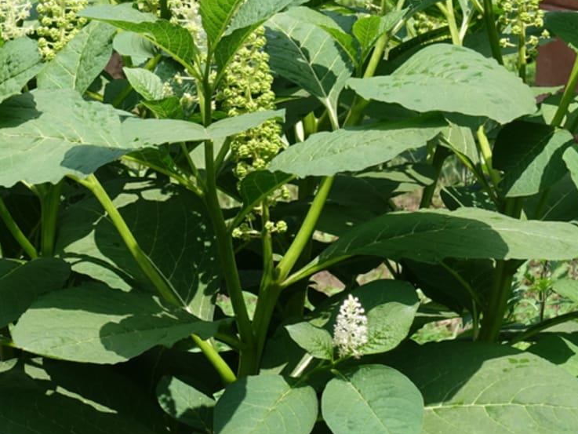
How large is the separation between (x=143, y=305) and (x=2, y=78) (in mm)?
335

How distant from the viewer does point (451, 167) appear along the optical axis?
2.41 meters

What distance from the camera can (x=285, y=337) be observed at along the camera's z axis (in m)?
1.86

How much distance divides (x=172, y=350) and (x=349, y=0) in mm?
713

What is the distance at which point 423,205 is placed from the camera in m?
2.21

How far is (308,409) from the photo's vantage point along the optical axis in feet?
5.27

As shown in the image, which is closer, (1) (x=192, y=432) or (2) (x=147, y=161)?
(2) (x=147, y=161)

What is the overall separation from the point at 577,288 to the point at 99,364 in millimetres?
791

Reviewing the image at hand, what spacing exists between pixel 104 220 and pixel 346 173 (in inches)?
17.9

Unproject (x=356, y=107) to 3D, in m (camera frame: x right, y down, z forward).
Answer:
(0.09, -0.14, 1.81)

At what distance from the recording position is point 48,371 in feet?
6.36

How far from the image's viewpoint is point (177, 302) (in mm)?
1799

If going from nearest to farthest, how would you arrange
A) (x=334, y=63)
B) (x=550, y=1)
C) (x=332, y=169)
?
(x=332, y=169) < (x=334, y=63) < (x=550, y=1)

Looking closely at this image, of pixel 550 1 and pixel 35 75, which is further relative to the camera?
pixel 550 1

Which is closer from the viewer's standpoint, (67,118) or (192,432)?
(67,118)

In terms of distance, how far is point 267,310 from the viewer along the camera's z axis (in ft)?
5.95

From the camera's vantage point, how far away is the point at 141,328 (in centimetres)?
165

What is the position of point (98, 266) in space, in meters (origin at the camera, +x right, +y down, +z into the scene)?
(-0.27, 0.07, 1.92)

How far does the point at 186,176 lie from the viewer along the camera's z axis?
5.67 feet

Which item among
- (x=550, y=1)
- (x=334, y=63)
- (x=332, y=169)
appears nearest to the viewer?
(x=332, y=169)

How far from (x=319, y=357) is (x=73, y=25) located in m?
0.56

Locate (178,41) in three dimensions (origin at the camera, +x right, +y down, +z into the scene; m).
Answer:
(-0.13, -0.20, 1.55)

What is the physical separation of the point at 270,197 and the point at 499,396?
375 mm
